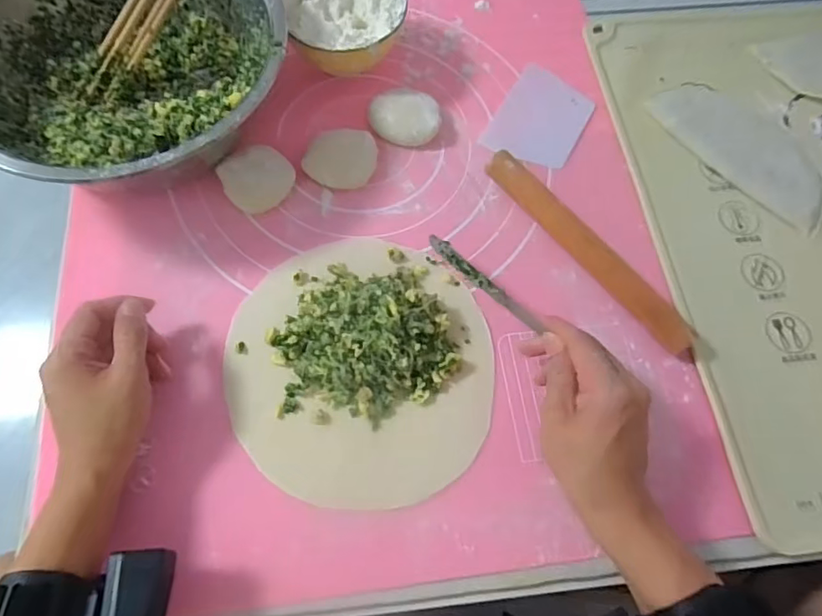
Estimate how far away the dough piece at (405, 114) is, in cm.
49.3
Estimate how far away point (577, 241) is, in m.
0.429
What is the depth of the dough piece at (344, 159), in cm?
47.6
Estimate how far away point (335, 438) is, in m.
0.382
